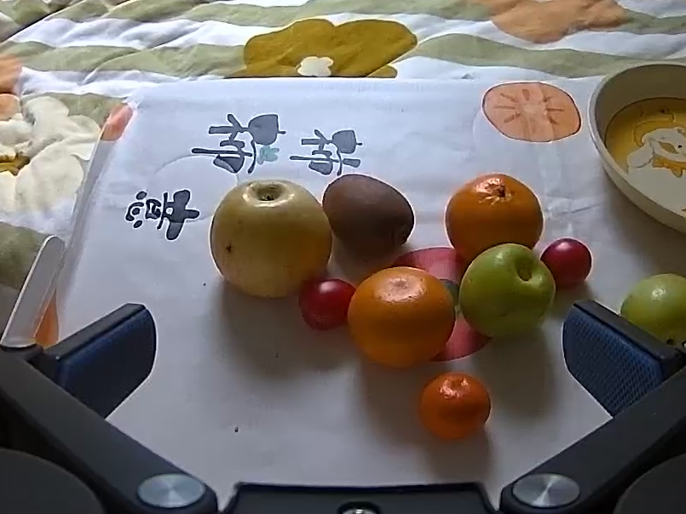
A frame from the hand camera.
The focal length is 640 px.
check: width of the yellow-green pear-shaped apple at pixel (268,233) < 0.17 m? Yes or no? -> Yes.
Before I do anything, I need to know how wide the large smooth orange at pixel (400,317) is. -> Roughly 0.057 m.
